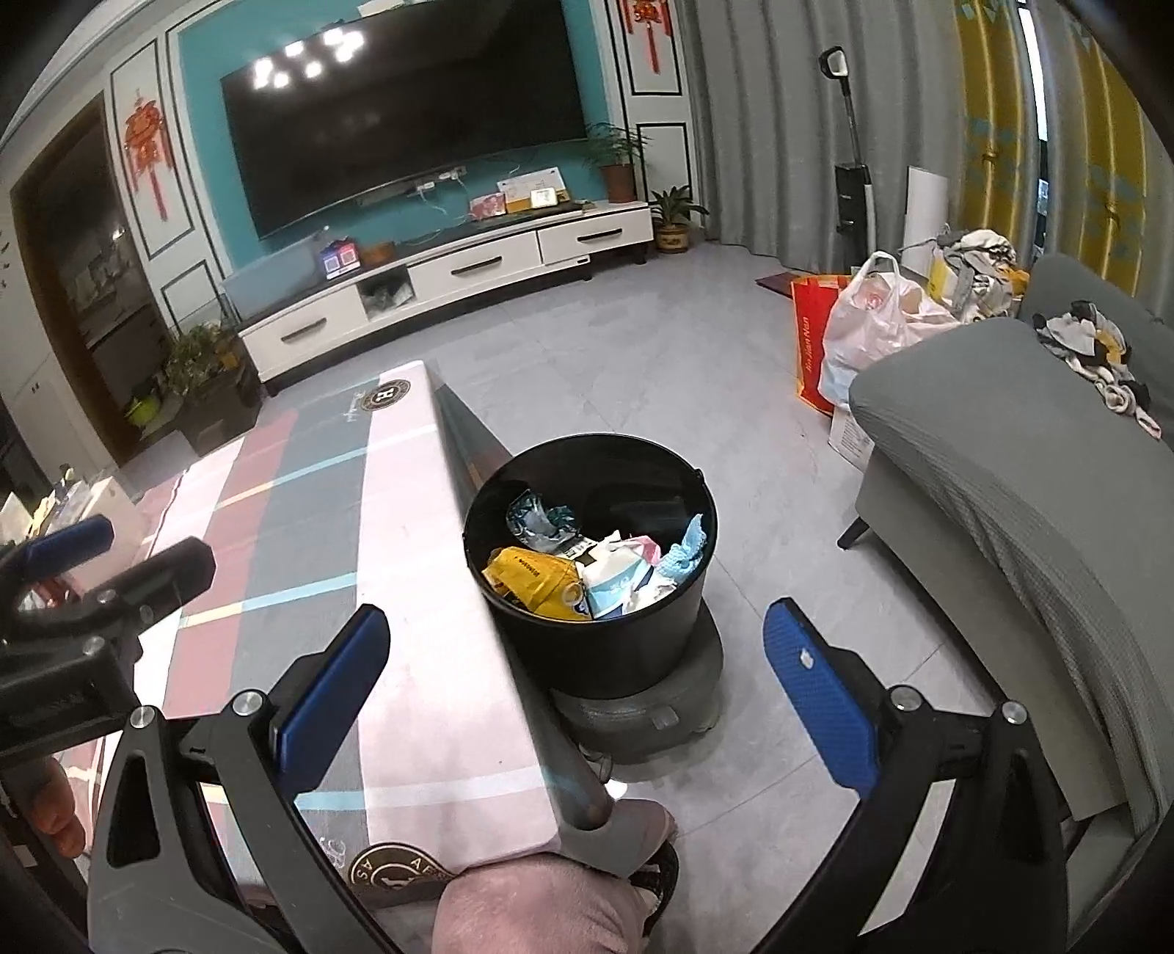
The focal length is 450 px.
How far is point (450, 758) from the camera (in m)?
0.25
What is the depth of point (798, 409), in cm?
113.5
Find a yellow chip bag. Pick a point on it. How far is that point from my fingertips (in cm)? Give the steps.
Where the fingertips would meet: pixel (585, 601), depth ≈ 12.9 cm
Yellow chip bag: pixel (544, 581), depth ≈ 32.8 cm
Forward = object depth - fingertip depth = 32.8 - 12.9 = 19.9 cm
Right of the fingertips ≈ -2.9 cm
Down from the fingertips ≈ 4.1 cm
Total distance = sqrt(forward^2 + right^2 + down^2) = sqrt(19.9^2 + (-2.9)^2 + 4.1^2) = 20.5 cm
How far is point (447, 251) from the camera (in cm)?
175.2
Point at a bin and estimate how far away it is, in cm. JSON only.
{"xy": [629, 485], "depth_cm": 47.6}
